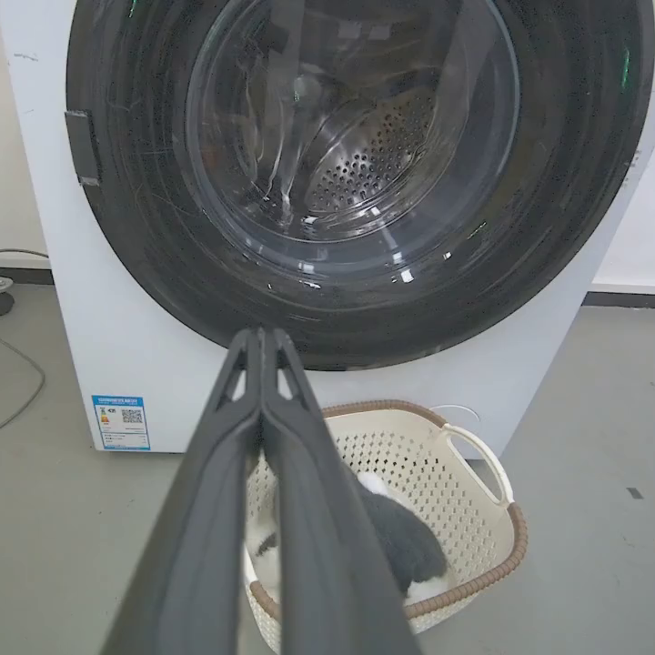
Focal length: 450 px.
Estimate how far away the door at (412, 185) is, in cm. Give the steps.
Actual size ≈ 49.3 cm
Edge pixels: (83, 185), (619, 185)
Apparent size = 619 − 83 = 536 px
Depth = focal length × actual size ÷ apparent size = 450 × 49.3 ÷ 536 = 41.4 cm
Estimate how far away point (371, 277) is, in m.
0.51
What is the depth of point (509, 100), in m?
0.41
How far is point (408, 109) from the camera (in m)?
0.45
